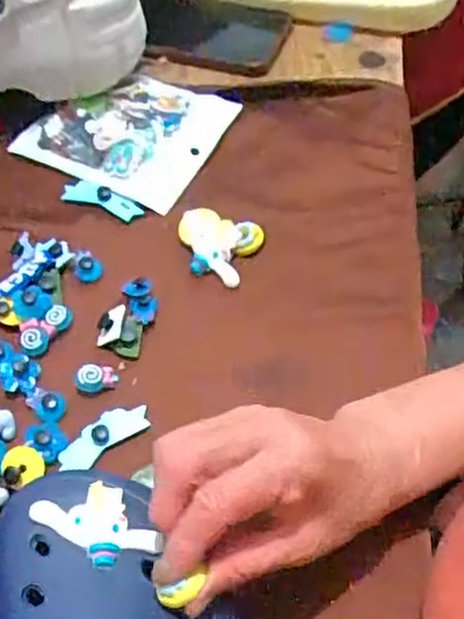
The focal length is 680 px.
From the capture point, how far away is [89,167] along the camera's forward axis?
20.56 inches

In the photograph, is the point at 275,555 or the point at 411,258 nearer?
the point at 275,555

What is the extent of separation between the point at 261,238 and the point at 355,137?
0.127 metres

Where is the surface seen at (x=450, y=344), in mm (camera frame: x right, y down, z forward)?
(437, 73, 1408)

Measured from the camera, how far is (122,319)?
0.433 meters

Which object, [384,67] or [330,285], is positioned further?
[384,67]

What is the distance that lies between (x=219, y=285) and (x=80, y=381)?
12.0cm

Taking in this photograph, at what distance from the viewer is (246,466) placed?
277 mm

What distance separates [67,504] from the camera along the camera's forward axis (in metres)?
0.311

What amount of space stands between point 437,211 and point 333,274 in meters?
0.749

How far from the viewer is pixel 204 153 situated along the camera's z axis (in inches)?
21.07

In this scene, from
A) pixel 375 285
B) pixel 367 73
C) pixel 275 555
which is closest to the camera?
pixel 275 555

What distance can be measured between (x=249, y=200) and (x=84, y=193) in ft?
0.399

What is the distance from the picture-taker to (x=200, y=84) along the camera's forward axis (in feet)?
1.876

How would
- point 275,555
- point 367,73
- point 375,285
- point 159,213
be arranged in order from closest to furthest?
point 275,555, point 375,285, point 159,213, point 367,73

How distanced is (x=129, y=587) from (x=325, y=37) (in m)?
0.493

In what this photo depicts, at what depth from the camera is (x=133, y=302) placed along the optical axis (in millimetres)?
444

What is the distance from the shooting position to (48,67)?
52.1 centimetres

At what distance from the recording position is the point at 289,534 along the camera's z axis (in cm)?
28.9

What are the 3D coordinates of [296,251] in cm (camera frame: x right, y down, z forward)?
(4.3, -3.8, 47.6)

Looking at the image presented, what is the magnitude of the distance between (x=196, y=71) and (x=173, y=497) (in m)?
0.399

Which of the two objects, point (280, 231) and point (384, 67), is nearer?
point (280, 231)

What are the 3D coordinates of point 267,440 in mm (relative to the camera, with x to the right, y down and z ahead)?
(15, 55, 284)
